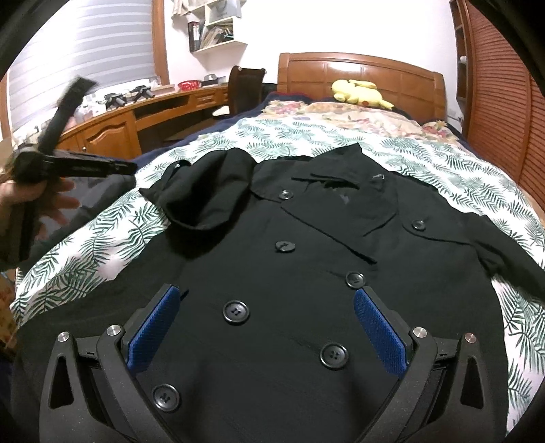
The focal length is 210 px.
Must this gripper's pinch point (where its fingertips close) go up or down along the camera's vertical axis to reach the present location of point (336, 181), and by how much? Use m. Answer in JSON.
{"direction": "up", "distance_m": 0.117}

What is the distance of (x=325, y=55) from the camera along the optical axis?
1310 mm

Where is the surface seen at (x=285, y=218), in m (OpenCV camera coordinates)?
(0.025, -0.009, 0.278)

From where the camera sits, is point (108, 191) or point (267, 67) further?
point (267, 67)

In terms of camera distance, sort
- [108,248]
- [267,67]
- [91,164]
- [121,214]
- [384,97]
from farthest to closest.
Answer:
[267,67], [384,97], [121,214], [108,248], [91,164]

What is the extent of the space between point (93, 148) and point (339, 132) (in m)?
1.212

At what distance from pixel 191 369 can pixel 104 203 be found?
0.428 meters

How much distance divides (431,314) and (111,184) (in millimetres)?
614

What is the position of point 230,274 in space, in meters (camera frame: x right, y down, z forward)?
(-0.037, 0.050, 0.211)

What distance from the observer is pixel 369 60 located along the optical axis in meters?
1.175

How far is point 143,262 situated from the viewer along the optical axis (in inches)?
8.74

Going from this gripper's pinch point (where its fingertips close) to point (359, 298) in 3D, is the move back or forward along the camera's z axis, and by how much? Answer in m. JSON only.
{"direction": "back", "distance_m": 0.026}

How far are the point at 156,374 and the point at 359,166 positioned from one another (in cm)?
47.3

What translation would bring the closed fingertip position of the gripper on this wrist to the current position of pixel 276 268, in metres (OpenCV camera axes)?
(0.009, 0.008, 0.084)

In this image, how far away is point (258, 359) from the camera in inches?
5.42

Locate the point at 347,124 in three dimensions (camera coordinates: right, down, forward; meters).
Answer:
(0.443, -0.555, 0.992)

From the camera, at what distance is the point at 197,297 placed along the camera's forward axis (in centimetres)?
18.7

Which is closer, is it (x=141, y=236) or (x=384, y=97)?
(x=141, y=236)

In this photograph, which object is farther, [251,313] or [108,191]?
[108,191]

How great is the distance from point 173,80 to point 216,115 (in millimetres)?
694

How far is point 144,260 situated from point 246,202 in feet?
0.556

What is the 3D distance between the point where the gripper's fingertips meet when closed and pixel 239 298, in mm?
72

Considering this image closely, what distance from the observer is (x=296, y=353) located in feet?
0.455

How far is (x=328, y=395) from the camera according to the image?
0.108 metres

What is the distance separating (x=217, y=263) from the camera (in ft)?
0.735

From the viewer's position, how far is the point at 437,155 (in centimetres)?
51.7

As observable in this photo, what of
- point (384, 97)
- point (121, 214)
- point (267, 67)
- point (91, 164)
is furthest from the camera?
point (267, 67)
